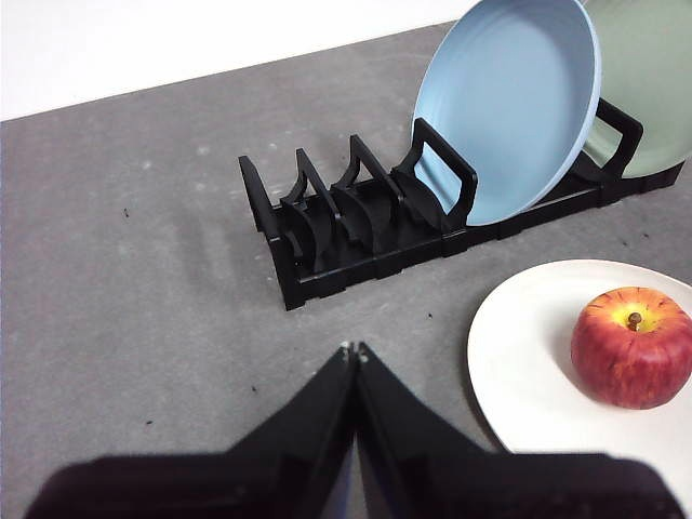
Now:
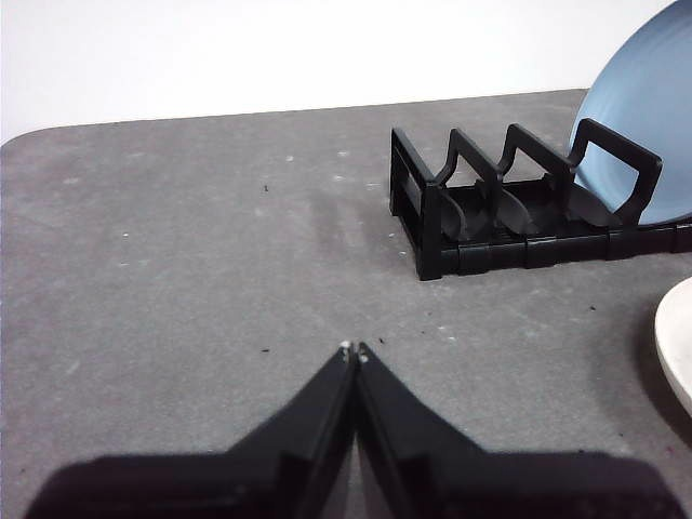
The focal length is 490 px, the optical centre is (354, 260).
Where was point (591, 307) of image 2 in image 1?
[429, 314]
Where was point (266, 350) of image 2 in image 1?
[150, 422]
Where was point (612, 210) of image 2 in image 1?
[446, 211]
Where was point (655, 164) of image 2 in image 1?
[472, 178]
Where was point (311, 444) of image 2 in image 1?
on the gripper
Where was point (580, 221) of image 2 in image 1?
[422, 221]
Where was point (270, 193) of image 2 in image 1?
[132, 218]
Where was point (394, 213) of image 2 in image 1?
[258, 229]
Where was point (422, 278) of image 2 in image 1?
[287, 308]
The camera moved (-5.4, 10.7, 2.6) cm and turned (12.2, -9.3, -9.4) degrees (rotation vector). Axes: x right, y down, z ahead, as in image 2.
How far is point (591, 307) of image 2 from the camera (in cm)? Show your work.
Match in image 1: (429, 314)
Lens distortion: small
Without the rotation = (429, 314) rotated by (-12.2, 9.3, 9.4) degrees = (499, 448)
Parallax in y = 448 − 307 = 141 px
Pixels from centre = 448 − 260 = 188 px
Depth = (focal length × move down − pixels from centre × move ahead) / parallax = (490 × 10.7 − 188 × 2.6) / 141 = (5243 − 488.8) / 141 = 4754.2 / 141 = 33.7 cm
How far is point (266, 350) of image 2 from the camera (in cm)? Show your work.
Match in image 1: (150, 422)
Lens distortion: small
Without the rotation = (150, 422) rotated by (-12.2, 9.3, 9.4) degrees = (192, 502)
Parallax in y = 502 − 350 = 152 px
Pixels from centre = 502 − 260 = 242 px
Depth = (focal length × move down − pixels from centre × move ahead) / parallax = (490 × 10.7 − 242 × 2.6) / 152 = (5243 − 629.2) / 152 = 4613.8 / 152 = 30.4 cm
